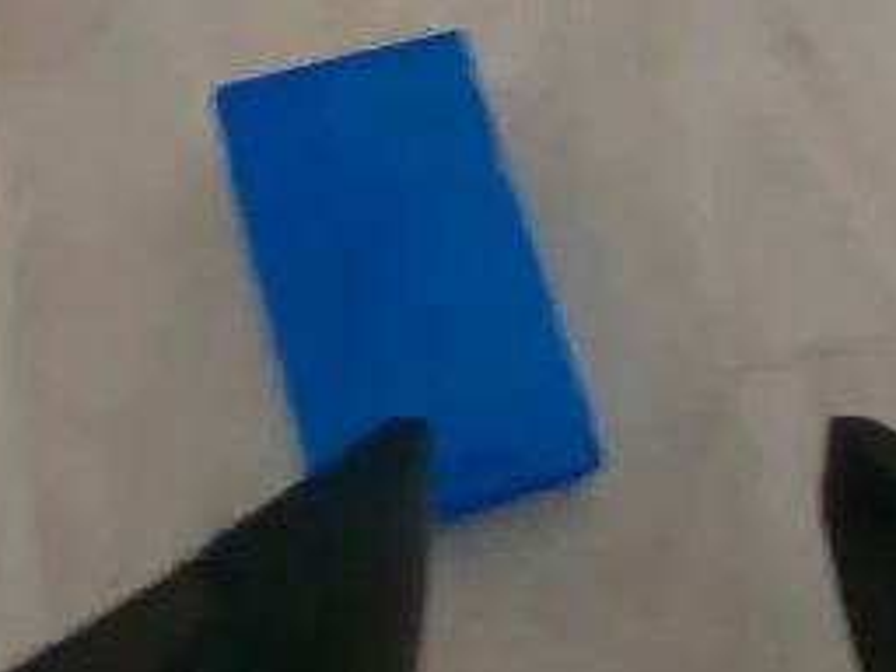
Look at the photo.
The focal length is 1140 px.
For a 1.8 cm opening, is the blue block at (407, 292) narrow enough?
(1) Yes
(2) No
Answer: (2) No
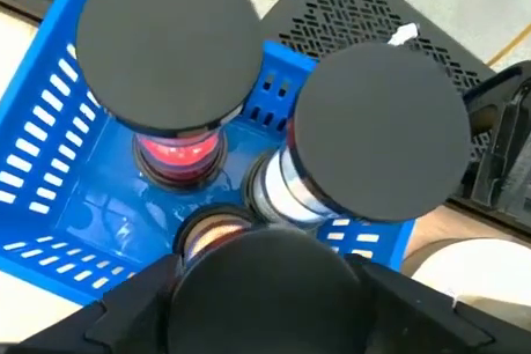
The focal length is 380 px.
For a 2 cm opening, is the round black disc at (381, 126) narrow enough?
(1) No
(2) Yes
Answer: (1) No
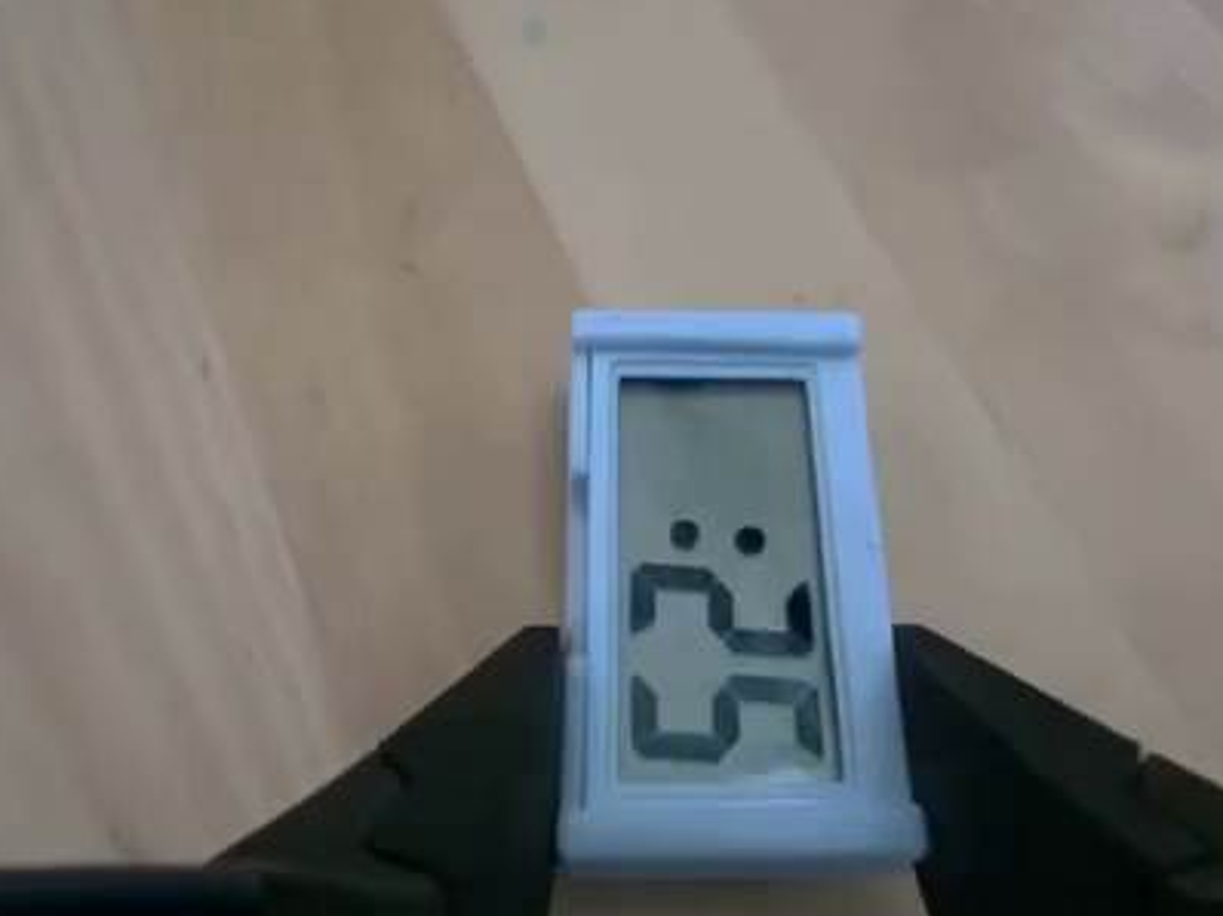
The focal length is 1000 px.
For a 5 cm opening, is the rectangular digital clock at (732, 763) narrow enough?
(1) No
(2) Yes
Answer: (2) Yes
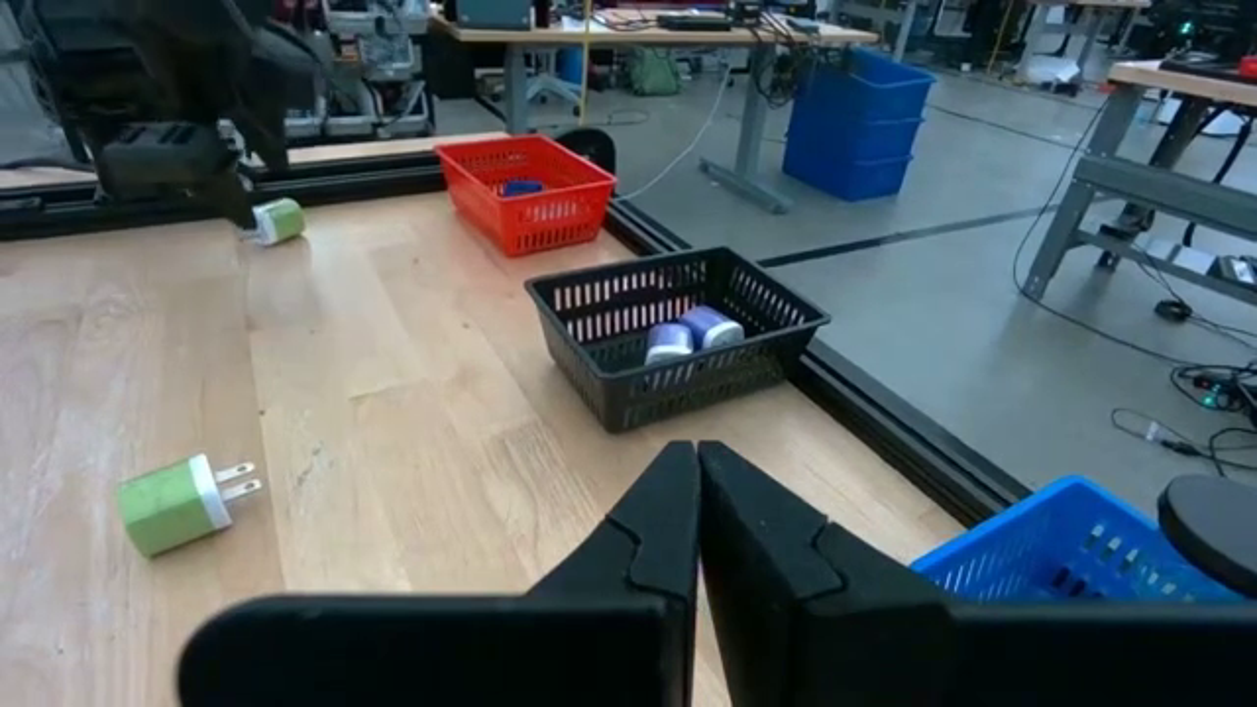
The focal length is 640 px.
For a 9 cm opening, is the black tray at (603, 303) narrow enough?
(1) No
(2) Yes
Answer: (1) No
